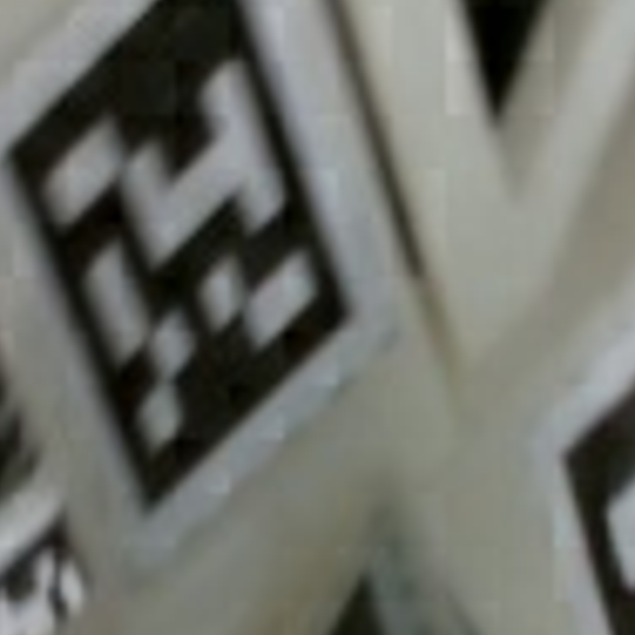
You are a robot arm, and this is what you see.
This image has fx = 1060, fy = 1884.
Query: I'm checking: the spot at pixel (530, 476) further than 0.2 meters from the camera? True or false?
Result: false
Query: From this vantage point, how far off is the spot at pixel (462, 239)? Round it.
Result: 0.10 meters
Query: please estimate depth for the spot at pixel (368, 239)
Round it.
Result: 0.09 meters
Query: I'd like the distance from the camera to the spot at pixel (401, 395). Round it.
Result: 0.10 meters
